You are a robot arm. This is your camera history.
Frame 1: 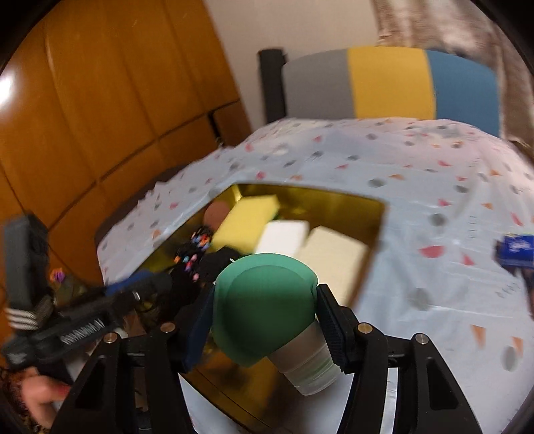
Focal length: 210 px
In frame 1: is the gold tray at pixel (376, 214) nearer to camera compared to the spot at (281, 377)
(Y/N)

N.

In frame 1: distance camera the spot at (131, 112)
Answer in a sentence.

The spot at (131, 112) appears at a camera distance of 71.0 cm.

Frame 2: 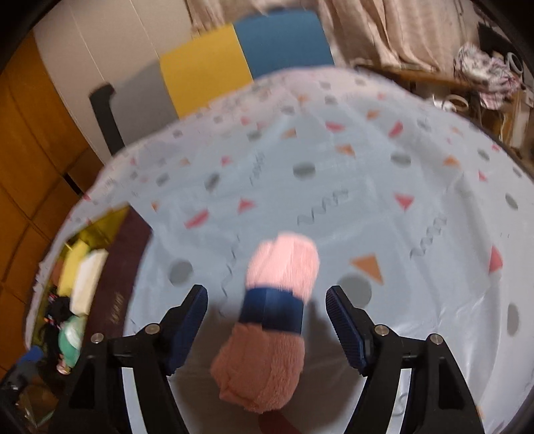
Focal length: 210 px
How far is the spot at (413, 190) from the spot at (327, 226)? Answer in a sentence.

A straight line from the spot at (413, 190) to the spot at (327, 226) would be 11.8 cm long.

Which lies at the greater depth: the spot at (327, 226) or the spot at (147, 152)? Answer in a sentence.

Depth comparison of the spot at (327, 226) and the spot at (147, 152): the farther is the spot at (147, 152).

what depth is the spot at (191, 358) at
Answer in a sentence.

The scene depth at the spot at (191, 358) is 14.0 cm.

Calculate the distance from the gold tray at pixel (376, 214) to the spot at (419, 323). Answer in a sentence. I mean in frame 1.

The real-world distance between the gold tray at pixel (376, 214) and the spot at (419, 323) is approximately 14.7 cm.

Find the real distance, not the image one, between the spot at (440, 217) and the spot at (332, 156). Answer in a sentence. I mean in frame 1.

In the real scene, the spot at (440, 217) and the spot at (332, 156) are separated by 31.5 cm, point to point.

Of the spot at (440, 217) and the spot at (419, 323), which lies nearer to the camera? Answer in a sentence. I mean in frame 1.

Of the spot at (440, 217) and the spot at (419, 323), nearest the camera position is the spot at (419, 323).

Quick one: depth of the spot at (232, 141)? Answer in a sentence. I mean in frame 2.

Relative to the camera, the spot at (232, 141) sits at a depth of 37.4 cm.

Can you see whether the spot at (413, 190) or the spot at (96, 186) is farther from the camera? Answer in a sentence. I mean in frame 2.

Given the spot at (413, 190) and the spot at (96, 186), the farther one from the lens is the spot at (96, 186).

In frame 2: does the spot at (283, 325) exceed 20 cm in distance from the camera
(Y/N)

N.

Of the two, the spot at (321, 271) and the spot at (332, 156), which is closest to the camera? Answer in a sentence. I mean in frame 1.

Depth-wise, of the spot at (321, 271) and the spot at (332, 156), the nearer is the spot at (321, 271).

